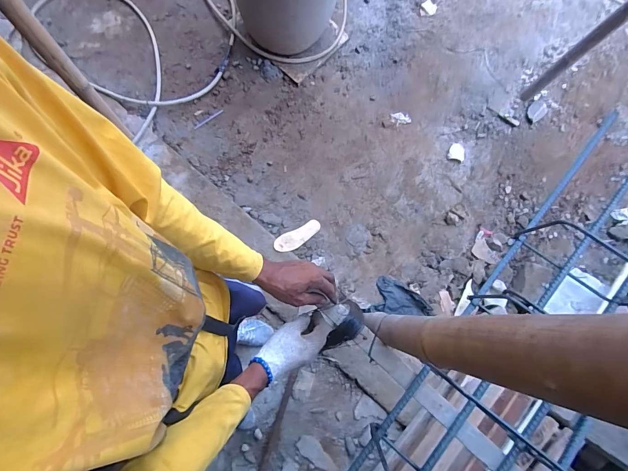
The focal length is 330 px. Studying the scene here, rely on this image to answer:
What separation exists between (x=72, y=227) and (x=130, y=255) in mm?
63

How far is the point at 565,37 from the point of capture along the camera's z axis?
7.046ft

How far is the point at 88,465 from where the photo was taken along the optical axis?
8.97 inches

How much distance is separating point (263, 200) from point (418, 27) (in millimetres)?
1498

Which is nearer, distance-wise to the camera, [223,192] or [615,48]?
[223,192]

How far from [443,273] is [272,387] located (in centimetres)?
103.2

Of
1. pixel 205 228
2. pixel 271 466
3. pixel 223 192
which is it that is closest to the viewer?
pixel 205 228

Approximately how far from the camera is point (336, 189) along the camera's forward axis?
5.793 ft

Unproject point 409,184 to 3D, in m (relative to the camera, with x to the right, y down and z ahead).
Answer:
(0.506, -0.271, 1.800)

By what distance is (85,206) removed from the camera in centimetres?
25.0

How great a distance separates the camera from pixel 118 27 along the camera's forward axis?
2.110 metres

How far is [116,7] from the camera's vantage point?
216.2cm

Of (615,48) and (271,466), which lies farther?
(615,48)

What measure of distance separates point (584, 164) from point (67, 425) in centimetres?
254.8

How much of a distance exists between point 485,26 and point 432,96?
27.68 inches

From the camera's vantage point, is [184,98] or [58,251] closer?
[58,251]

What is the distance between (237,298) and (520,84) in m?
2.026

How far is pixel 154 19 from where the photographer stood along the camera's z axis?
6.840 ft

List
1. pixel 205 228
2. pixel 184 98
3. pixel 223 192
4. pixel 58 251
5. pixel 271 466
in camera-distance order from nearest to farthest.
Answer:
pixel 58 251 → pixel 205 228 → pixel 271 466 → pixel 223 192 → pixel 184 98

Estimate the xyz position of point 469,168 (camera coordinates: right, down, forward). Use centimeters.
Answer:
(85.5, -37.1, 188.1)

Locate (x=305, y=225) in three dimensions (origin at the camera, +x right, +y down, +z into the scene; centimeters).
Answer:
(-4.9, -4.8, 168.4)

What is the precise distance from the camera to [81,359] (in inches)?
9.88

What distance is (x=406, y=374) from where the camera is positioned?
2.056 ft
